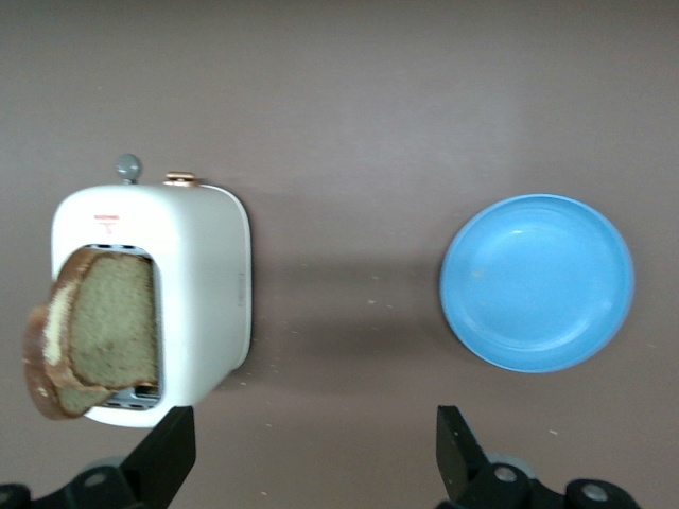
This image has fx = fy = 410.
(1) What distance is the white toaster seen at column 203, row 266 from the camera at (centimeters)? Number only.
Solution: 37.4
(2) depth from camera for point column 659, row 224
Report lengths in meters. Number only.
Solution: 0.445
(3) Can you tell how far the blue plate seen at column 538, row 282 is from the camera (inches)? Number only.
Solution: 18.1
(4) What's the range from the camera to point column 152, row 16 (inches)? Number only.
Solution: 18.8
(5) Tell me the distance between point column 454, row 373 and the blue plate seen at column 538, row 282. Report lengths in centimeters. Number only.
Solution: 14.5
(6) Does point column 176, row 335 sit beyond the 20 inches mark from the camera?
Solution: no
